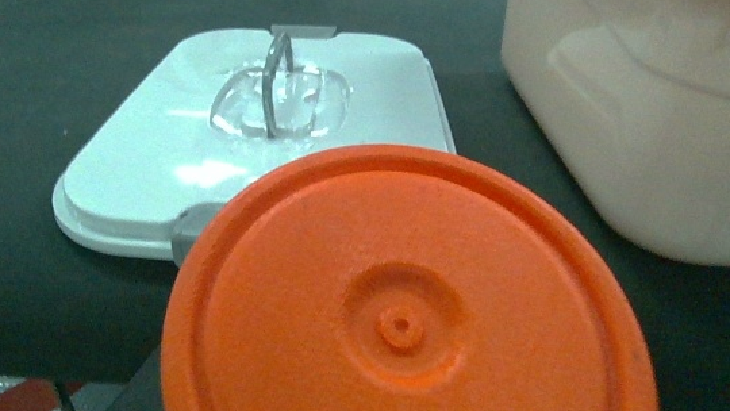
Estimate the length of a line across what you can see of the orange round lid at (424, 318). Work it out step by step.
True size: about 5.4 cm
Opposite edges: (166, 318), (634, 318)
Size in pixels = 634 - 166 = 468 px
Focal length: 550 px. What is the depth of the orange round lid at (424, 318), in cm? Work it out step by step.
Distance = focal length * true size / size in pixels = 550 * 5.4 / 468 = 6.3 cm
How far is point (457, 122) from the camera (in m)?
0.416
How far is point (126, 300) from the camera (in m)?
0.260
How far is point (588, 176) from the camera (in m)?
0.289
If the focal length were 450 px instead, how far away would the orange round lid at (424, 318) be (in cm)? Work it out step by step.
Distance = focal length * true size / size in pixels = 450 * 5.4 / 468 = 5.2 cm
